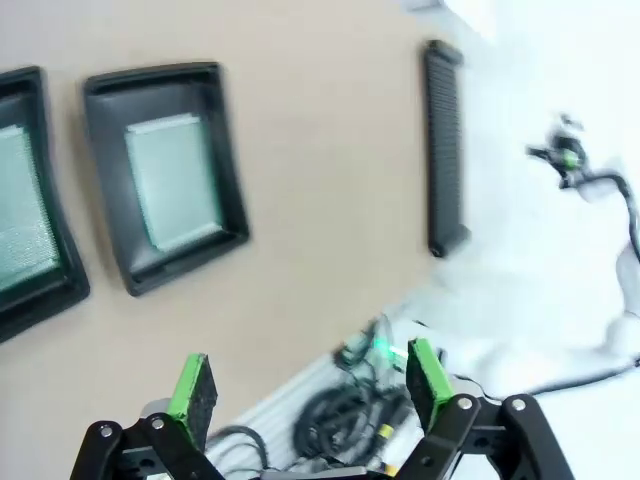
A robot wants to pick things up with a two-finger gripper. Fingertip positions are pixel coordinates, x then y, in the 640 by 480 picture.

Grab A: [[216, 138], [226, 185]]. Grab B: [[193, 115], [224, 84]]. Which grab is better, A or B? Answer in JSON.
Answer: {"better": "B", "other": "too_narrow"}

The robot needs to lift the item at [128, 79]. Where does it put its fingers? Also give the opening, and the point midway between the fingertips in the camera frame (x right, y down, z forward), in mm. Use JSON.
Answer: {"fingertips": [[202, 160], [236, 151]], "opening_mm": 43, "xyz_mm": [-100, -90, 350]}

